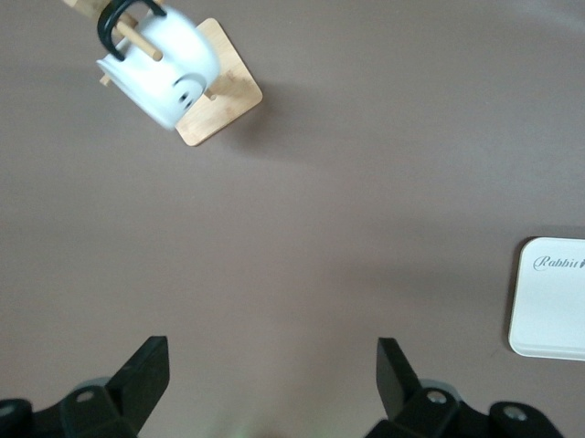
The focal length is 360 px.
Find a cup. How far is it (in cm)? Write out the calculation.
Location: (165, 87)
Edge pixels: (131, 99), (197, 28)
Span in pixels = √((197 − 131)² + (99 − 28)²) = 97 px
Physical span ≈ 9.3 cm
Depth = focal length × physical span ÷ span in pixels = 360 × 9.3 ÷ 97 = 34.5 cm
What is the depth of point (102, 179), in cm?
65.2
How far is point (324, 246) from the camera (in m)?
0.642
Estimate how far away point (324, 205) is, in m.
0.631
